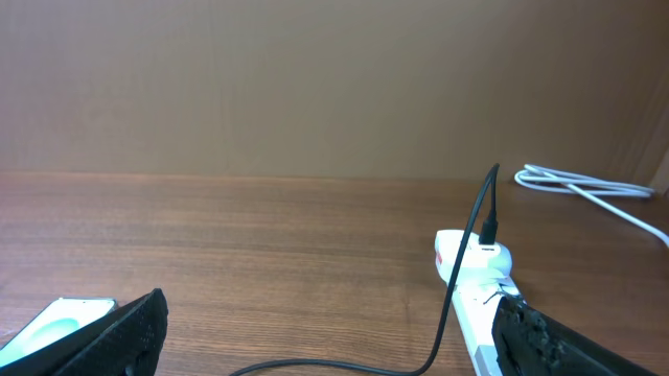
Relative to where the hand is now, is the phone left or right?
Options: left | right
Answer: left
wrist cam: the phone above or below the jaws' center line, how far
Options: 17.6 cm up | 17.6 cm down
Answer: 17.6 cm down
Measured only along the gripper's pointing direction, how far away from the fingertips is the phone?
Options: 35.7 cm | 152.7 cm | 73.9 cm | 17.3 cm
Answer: 17.3 cm
